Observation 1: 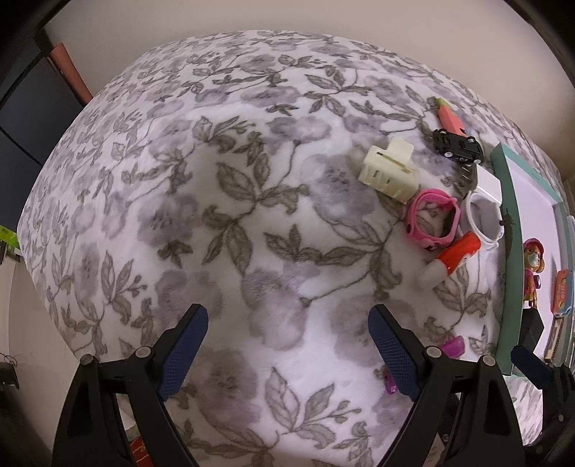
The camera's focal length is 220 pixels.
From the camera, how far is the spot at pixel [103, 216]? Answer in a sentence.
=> Relative to the camera, the spot at pixel [103, 216] sits at a depth of 19.6 cm.
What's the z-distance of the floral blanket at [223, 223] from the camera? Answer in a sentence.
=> Relative to the camera, the floral blanket at [223, 223] sits at a depth of 18.4 cm.
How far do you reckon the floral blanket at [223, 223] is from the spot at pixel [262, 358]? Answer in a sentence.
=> From the floral blanket at [223, 223] to the spot at pixel [262, 358] it is 11.5 cm.
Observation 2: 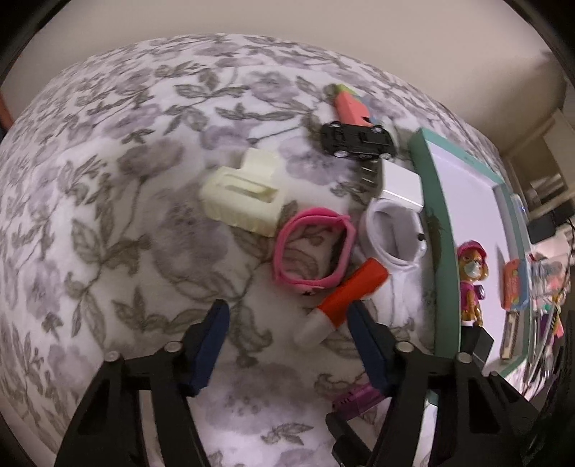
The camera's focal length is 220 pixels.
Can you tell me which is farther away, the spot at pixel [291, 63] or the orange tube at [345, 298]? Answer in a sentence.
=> Between the spot at pixel [291, 63] and the orange tube at [345, 298], the more distant from the lens is the spot at pixel [291, 63].
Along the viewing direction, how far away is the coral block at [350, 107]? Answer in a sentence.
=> In camera coordinates, the coral block at [350, 107] has a depth of 19.3 cm.
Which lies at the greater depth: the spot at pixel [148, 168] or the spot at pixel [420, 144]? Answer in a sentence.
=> Of the spot at pixel [148, 168] and the spot at pixel [420, 144], the one sitting further away is the spot at pixel [420, 144].
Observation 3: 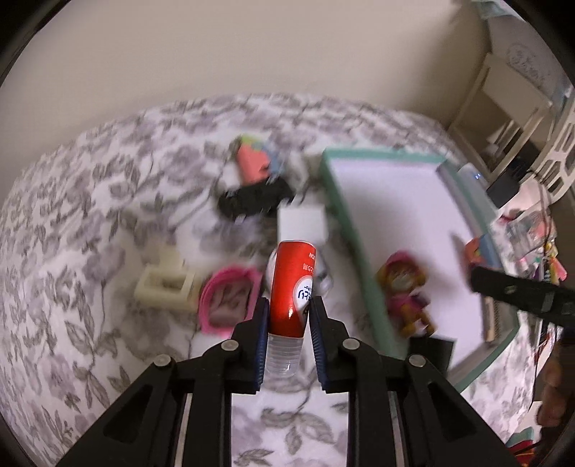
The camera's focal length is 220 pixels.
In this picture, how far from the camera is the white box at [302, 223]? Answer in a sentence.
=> As far as I can tell, the white box at [302, 223] is 19.6 cm from the camera.
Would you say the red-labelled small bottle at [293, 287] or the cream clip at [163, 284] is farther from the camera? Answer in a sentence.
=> Between the red-labelled small bottle at [293, 287] and the cream clip at [163, 284], the object deeper in the scene is the cream clip.
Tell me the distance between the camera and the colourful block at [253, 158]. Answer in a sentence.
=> From where the picture was taken, the colourful block at [253, 158] is about 23.8 cm away.
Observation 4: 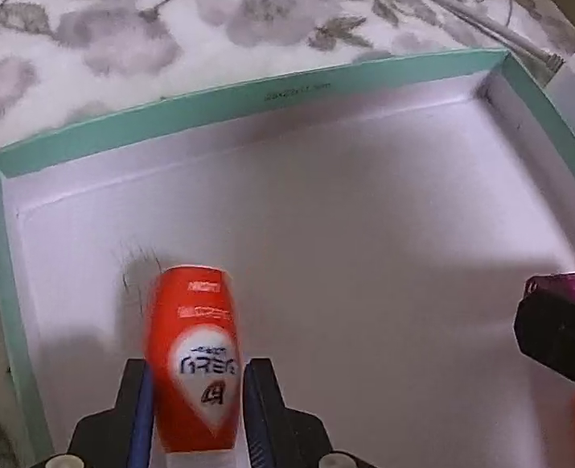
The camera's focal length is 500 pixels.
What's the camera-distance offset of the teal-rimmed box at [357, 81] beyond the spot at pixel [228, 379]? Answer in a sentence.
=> The difference in camera distance, the teal-rimmed box at [357, 81] minus the spot at pixel [228, 379], is 6.7 cm.
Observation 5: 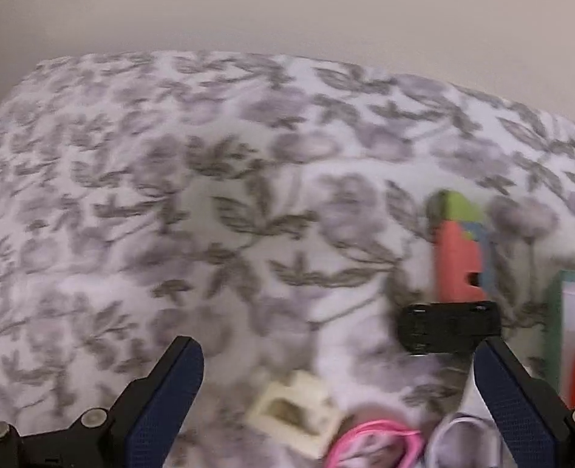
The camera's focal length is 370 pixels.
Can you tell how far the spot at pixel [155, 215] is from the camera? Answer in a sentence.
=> Looking through the camera, the spot at pixel [155, 215] is about 33.6 cm away.
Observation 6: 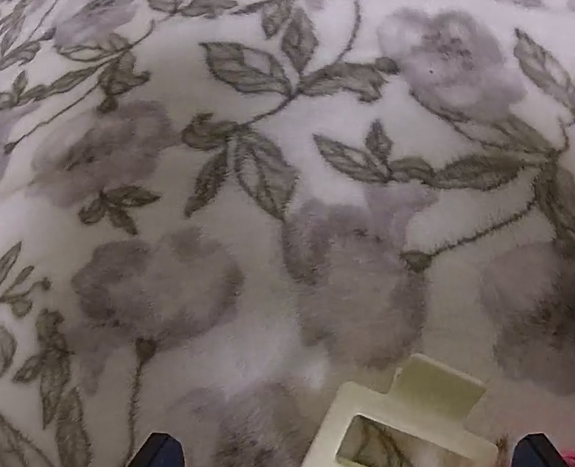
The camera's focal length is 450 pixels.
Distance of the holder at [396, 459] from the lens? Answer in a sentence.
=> Measured from the camera, the holder at [396, 459] is 12.8 cm away.
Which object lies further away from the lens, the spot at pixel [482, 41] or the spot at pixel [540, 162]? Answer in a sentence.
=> Of the pair the spot at pixel [482, 41] and the spot at pixel [540, 162], the one farther out is the spot at pixel [482, 41].
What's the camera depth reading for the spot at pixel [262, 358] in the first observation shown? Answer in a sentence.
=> The camera is separated from the spot at pixel [262, 358] in the first observation shown by 15.1 cm.
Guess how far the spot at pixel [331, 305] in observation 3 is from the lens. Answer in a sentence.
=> The estimated depth of the spot at pixel [331, 305] in observation 3 from the camera is 19.1 cm.
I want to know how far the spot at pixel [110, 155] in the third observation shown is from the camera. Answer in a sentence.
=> The spot at pixel [110, 155] in the third observation shown appears at a camera distance of 26.0 cm.
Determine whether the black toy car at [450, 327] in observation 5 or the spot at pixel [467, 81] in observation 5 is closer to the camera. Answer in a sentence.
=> Of the black toy car at [450, 327] in observation 5 and the spot at pixel [467, 81] in observation 5, nearest the camera position is the black toy car at [450, 327] in observation 5.
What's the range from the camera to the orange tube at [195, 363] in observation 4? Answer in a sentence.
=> The orange tube at [195, 363] in observation 4 has a depth from the camera of 12.1 cm.
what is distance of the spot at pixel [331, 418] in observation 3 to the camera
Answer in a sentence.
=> Looking through the camera, the spot at pixel [331, 418] in observation 3 is about 14.4 cm away.
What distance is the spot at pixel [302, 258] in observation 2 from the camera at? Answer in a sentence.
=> The spot at pixel [302, 258] in observation 2 has a depth from the camera of 15.5 cm.
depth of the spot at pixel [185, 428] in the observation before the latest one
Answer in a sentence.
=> The spot at pixel [185, 428] in the observation before the latest one is at a depth of 23.7 cm.
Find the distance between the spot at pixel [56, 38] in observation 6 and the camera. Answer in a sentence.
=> Looking through the camera, the spot at pixel [56, 38] in observation 6 is about 23.9 cm away.
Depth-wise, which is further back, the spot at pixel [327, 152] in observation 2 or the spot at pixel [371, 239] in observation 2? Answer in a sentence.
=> From the camera's viewpoint, the farther of the spot at pixel [327, 152] in observation 2 and the spot at pixel [371, 239] in observation 2 is the spot at pixel [327, 152] in observation 2.
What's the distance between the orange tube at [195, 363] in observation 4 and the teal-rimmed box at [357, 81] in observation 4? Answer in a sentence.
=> The straight-line distance between the orange tube at [195, 363] in observation 4 and the teal-rimmed box at [357, 81] in observation 4 is 12.7 cm.
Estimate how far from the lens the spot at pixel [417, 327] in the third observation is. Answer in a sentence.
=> Seen from the camera, the spot at pixel [417, 327] in the third observation lies at a depth of 17.2 cm.
